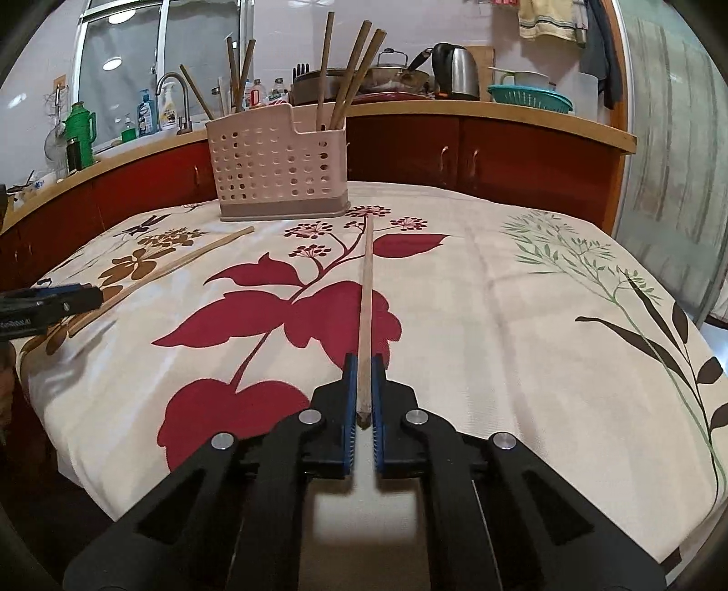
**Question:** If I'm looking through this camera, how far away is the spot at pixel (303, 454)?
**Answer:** Around 6.5 cm.

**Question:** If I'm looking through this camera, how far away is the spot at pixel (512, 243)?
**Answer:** Around 26.1 cm.

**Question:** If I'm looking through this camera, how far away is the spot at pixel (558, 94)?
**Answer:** Around 52.7 cm.

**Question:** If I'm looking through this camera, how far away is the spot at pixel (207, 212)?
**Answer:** Around 41.4 cm.

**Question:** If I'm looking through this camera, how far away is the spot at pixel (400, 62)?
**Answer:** Around 75.7 cm.

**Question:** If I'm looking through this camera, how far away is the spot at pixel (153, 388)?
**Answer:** Around 11.6 cm.

